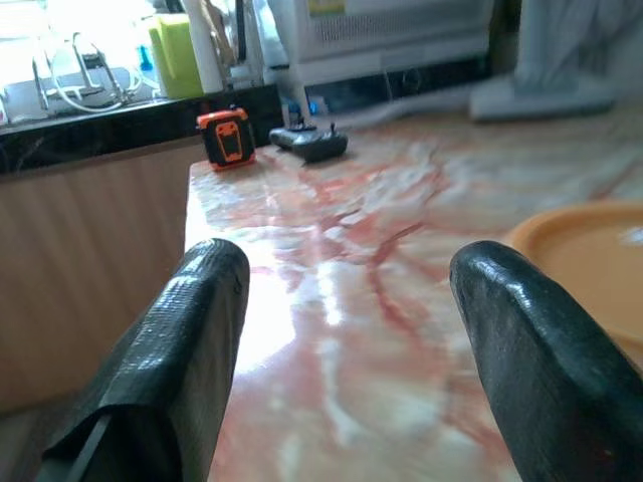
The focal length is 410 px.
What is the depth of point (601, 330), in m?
0.064
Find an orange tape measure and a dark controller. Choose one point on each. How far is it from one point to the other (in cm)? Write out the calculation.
Orange tape measure: at (222, 137), depth ≈ 63.5 cm
Dark controller: at (312, 143), depth ≈ 61.0 cm
Difference across the image ≈ 14.3 cm
Depth difference = 63.5 - 61.0 = 2.5 cm
Straight-line distance = √(difference across the image² + depth difference²) = √(14.3² + 2.5²) = 14.5 cm
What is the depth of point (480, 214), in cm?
35.9
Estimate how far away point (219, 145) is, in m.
0.636
